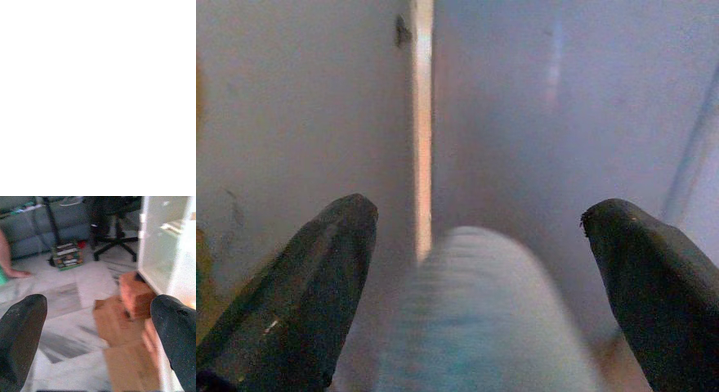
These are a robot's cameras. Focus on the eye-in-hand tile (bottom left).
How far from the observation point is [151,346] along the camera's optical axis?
0.722 meters

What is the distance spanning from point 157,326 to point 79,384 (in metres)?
0.776

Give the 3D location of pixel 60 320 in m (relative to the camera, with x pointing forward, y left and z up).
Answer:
(1.015, 0.236, -0.167)

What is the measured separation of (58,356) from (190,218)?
0.809 m

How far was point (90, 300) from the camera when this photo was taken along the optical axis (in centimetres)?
110.9

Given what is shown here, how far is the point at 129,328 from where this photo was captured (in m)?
0.912

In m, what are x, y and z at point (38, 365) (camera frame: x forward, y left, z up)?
(0.830, 0.305, -0.371)

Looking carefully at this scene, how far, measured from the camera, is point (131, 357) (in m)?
0.801

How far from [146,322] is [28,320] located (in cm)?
72.5

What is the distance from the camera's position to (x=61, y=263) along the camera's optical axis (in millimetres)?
1352

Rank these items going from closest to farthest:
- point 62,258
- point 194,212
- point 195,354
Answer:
1. point 195,354
2. point 194,212
3. point 62,258

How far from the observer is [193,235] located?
325 millimetres

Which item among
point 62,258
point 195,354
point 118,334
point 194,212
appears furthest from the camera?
point 62,258

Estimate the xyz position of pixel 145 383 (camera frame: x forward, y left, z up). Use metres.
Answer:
(0.710, -0.201, -0.382)

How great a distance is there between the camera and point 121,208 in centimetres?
106.2

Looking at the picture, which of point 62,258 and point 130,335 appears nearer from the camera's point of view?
point 130,335

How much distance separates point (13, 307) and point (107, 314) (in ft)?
3.050

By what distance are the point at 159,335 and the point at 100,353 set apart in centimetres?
80.0

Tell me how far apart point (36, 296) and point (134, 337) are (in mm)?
842

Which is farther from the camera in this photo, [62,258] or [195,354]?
[62,258]

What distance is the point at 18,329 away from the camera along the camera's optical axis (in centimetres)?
6.2

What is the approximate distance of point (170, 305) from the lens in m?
0.089

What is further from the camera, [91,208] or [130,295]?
[91,208]
